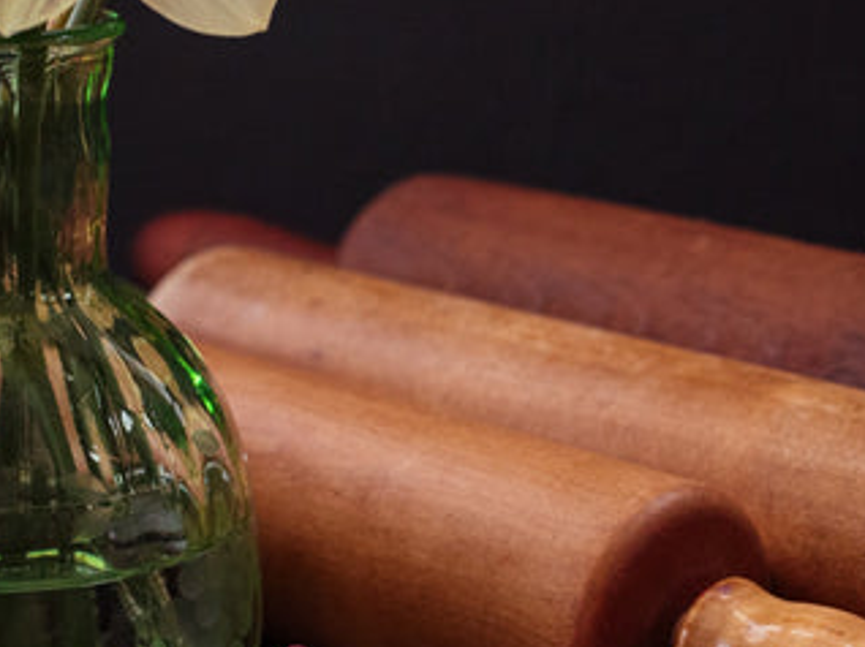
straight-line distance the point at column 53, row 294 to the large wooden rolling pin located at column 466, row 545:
12 cm.
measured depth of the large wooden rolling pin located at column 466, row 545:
74 cm.
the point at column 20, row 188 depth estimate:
68 cm.
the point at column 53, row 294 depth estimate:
69 cm.
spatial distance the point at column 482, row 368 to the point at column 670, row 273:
11 cm.
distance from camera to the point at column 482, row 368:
85 cm.
